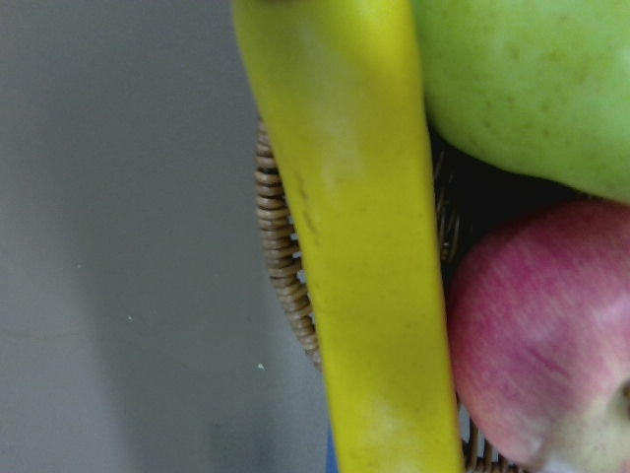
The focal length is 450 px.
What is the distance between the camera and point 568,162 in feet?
0.286

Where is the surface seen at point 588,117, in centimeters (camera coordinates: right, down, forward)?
(4.7, -2.0, 7.9)

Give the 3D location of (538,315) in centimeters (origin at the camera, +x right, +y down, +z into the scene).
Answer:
(5.4, 2.0, 11.0)

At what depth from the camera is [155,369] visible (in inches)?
8.71

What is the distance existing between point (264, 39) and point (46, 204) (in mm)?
149

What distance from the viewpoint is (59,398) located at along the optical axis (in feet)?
0.770

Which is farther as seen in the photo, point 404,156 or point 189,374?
point 189,374

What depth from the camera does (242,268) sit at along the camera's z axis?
194 millimetres

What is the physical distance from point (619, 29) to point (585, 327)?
2.54 inches

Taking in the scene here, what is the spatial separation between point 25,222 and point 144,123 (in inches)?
2.88

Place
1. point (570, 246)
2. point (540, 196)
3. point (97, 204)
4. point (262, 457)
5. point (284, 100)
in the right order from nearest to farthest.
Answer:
1. point (284, 100)
2. point (570, 246)
3. point (540, 196)
4. point (97, 204)
5. point (262, 457)

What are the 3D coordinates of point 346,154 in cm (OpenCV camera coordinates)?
(0.7, -1.7, 9.6)

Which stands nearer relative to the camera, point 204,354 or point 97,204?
point 97,204

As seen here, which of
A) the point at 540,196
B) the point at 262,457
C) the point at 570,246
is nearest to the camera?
the point at 570,246

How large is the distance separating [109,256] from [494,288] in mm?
157

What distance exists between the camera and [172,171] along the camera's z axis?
179mm

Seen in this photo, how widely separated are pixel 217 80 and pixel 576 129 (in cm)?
12.2

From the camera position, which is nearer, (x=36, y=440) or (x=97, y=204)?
(x=97, y=204)

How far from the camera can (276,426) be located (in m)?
0.230

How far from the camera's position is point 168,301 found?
0.204 metres

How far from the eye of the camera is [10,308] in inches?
8.41

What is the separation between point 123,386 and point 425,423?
0.166 meters

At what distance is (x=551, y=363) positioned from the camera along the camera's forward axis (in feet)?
0.352
